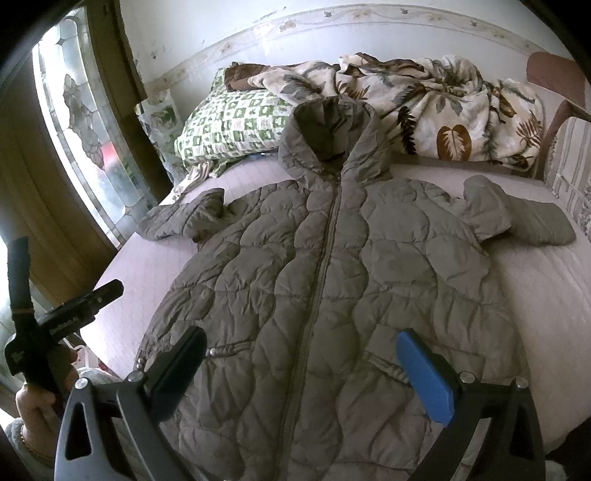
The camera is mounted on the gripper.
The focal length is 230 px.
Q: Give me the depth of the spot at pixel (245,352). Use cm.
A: Approx. 24.3 cm.
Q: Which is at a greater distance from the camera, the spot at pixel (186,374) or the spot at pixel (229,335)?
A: The spot at pixel (229,335).
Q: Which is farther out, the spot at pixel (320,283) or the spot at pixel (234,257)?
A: The spot at pixel (234,257).
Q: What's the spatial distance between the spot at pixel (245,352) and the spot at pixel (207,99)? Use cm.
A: Approx. 92.7 cm.
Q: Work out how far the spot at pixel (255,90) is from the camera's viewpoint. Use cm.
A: Approx. 60.0 cm.
